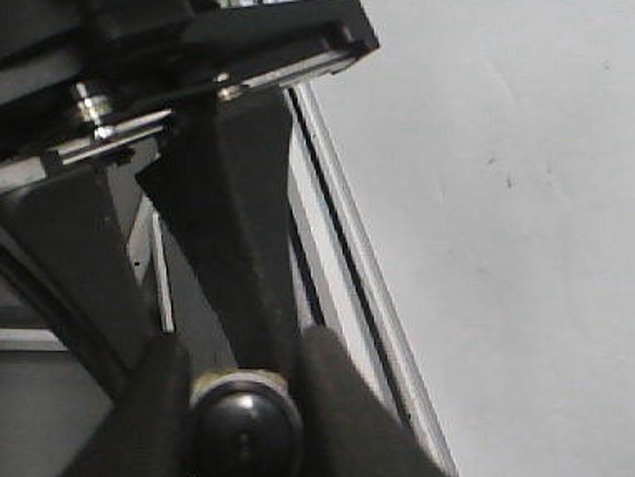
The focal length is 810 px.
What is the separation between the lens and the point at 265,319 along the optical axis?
0.550ft

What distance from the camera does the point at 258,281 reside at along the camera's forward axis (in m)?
0.168

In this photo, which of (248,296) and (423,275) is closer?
(248,296)

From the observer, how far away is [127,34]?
0.478 ft

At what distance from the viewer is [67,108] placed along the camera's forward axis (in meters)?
0.157

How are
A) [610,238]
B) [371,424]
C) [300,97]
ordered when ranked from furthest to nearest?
[300,97] > [610,238] > [371,424]

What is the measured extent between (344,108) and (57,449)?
0.877 metres

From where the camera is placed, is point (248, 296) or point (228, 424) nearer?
point (228, 424)

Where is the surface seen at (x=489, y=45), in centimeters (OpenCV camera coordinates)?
(8.7, -9.7, 41.4)

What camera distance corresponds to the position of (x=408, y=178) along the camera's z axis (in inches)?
18.84

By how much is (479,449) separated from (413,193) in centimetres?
14.4

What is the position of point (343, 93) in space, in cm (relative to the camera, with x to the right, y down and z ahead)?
(1.8, -10.1, 56.5)

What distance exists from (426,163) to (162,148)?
309 mm

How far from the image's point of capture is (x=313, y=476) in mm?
90

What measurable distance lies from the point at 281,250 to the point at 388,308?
0.315 m

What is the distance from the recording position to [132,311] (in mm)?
163

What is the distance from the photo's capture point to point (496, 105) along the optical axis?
1.333ft

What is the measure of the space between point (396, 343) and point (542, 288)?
0.384 ft

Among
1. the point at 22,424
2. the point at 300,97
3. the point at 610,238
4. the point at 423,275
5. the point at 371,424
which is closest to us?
the point at 371,424

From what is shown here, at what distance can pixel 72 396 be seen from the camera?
128.8cm

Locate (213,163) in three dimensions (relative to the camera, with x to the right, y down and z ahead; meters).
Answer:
(-0.021, -0.015, 0.166)

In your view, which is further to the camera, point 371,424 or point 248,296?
point 248,296

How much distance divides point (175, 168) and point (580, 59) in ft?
0.797
